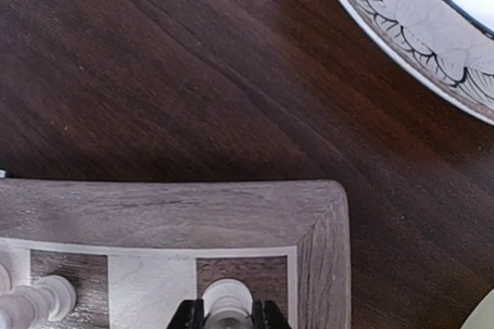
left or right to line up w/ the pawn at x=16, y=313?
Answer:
Left.
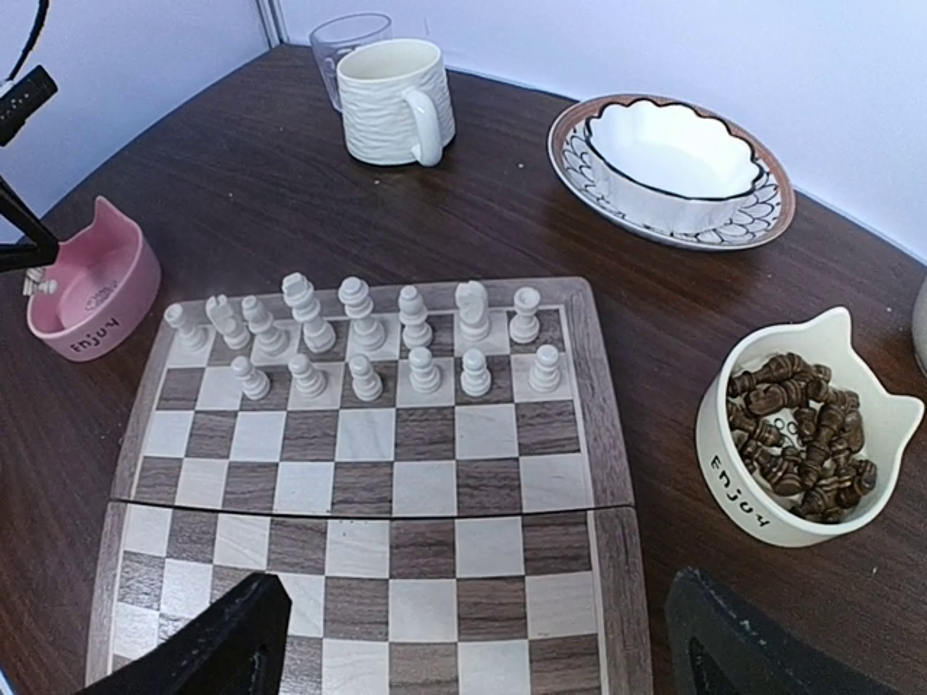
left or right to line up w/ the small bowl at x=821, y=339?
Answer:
Right.
